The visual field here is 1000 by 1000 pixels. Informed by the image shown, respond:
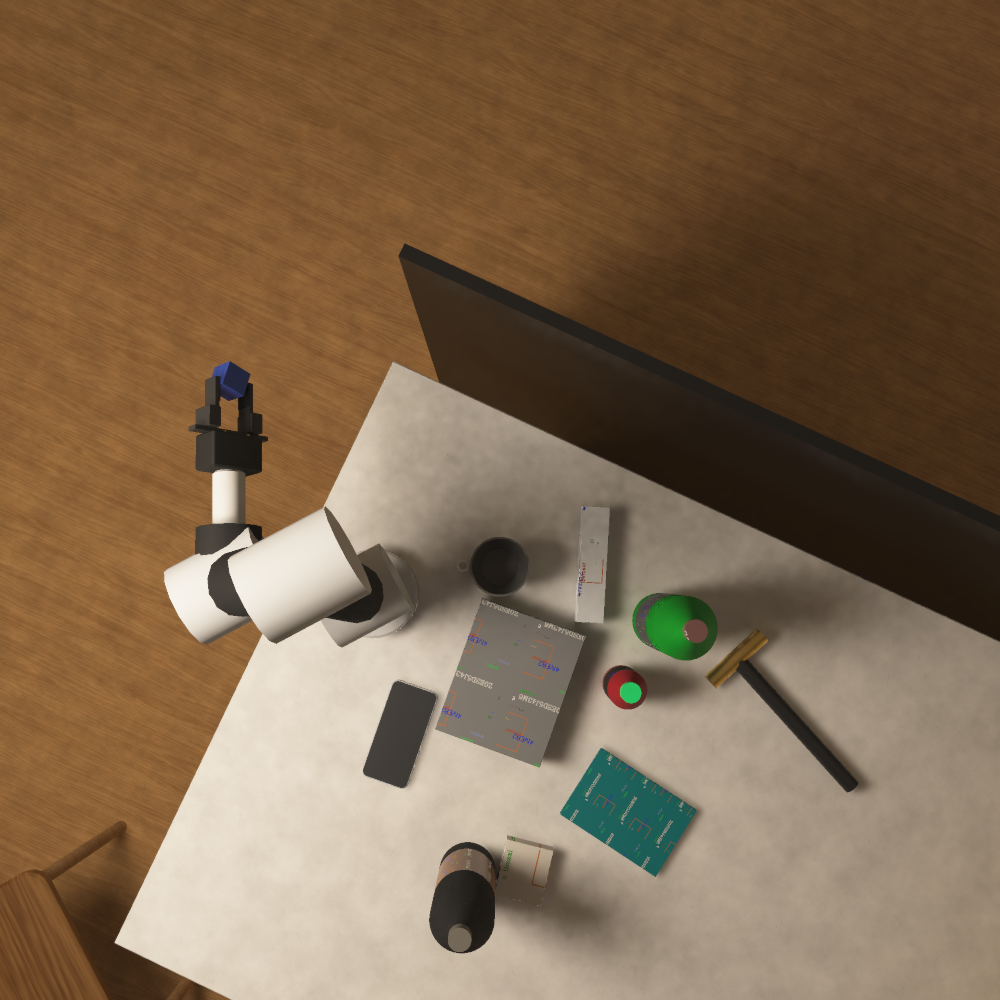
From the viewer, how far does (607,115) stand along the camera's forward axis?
2.60 meters

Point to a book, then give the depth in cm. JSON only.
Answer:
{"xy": [628, 812], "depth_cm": 162.9}

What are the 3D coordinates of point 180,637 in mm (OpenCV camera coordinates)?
(-766, 330, 2512)

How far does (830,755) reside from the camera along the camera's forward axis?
1623 millimetres

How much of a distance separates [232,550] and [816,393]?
5.670 feet

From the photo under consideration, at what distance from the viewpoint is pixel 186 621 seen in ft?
4.07

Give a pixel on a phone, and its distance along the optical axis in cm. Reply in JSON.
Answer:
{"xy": [399, 734], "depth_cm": 164.1}

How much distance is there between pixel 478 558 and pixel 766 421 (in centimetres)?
48.5

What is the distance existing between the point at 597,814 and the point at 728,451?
2.013ft

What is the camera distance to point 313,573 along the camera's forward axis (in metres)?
1.07

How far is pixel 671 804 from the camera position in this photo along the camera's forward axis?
1630mm

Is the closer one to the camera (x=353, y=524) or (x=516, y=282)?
(x=353, y=524)

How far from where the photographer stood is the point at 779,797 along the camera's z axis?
1.64 m

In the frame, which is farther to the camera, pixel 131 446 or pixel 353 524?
pixel 131 446

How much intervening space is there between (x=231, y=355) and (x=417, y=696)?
1247 mm

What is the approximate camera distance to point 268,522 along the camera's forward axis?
2.53 metres

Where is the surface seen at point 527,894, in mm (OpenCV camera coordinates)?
(42, 604, 1604)

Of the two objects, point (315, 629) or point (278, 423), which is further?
point (278, 423)

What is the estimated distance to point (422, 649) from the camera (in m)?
1.66
